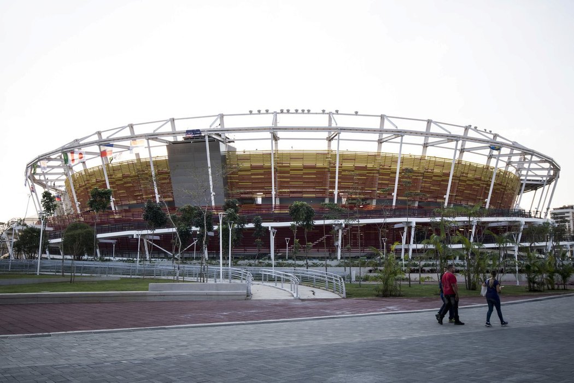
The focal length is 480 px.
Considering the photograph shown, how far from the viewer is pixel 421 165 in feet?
216

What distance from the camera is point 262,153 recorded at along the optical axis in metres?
64.0

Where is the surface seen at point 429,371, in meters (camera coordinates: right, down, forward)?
(2.28, 2.86, 7.59)

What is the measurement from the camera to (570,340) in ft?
35.5

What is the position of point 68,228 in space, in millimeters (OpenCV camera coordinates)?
(-25058, 4286, 54500)

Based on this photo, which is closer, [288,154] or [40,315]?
[40,315]

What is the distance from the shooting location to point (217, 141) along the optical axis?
64.1 metres

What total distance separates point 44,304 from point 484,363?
16258 millimetres

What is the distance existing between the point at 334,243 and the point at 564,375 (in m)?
52.5

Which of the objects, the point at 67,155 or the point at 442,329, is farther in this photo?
the point at 67,155

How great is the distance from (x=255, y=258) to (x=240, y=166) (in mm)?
12985

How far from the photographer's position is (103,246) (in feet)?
240

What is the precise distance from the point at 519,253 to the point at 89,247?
4595cm

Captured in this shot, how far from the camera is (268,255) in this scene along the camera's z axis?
6159 centimetres

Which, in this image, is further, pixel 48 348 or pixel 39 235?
pixel 39 235

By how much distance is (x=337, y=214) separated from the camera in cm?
5594

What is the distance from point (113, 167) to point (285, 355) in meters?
67.1

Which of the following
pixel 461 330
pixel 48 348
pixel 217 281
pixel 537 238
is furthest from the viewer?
pixel 537 238

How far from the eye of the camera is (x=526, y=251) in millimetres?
31359

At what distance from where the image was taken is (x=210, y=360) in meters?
8.44

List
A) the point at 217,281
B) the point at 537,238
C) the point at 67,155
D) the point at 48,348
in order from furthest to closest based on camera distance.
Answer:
the point at 67,155
the point at 537,238
the point at 217,281
the point at 48,348

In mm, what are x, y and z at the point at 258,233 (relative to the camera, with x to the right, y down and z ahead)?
(-3231, 4800, 54656)

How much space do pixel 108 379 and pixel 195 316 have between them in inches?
344
